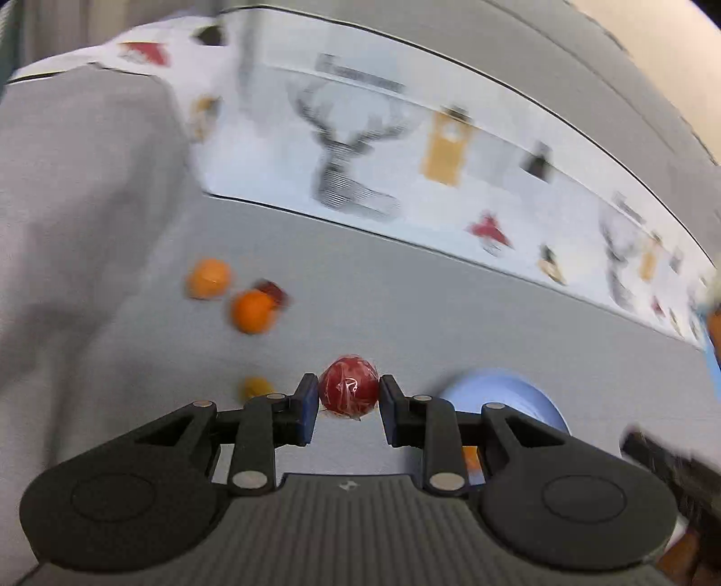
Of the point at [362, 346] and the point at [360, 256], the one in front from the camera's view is the point at [362, 346].
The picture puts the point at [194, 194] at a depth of 352 mm.
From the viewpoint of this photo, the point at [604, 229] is 540 mm away.
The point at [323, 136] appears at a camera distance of 444 mm.
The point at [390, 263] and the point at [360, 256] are 39 mm apart.
